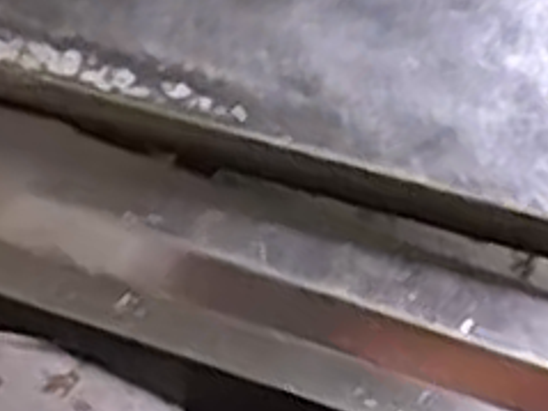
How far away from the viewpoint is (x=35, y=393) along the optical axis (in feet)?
1.980

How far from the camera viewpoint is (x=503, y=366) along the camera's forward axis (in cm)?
57.7

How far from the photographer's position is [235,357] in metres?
0.598

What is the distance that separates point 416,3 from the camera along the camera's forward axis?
60.9 centimetres

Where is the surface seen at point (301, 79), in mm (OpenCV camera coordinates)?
(12, -54, 592)

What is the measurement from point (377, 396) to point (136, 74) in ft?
0.561

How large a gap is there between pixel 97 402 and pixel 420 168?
0.173 metres

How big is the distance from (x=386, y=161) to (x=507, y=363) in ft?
0.326

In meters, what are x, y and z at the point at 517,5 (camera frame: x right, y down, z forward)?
(0.107, -0.088, 0.606)

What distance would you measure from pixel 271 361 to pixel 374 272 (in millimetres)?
59

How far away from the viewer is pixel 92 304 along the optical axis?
609 millimetres

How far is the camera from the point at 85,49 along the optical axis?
605 millimetres

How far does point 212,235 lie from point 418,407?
116 mm

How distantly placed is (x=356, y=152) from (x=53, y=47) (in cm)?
13.8

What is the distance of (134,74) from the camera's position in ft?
1.964

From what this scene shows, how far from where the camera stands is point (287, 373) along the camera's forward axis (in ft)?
1.943

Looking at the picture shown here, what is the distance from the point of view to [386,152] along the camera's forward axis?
22.86 inches

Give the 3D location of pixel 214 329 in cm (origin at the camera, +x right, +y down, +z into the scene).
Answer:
(-2.5, 5.4, 60.0)
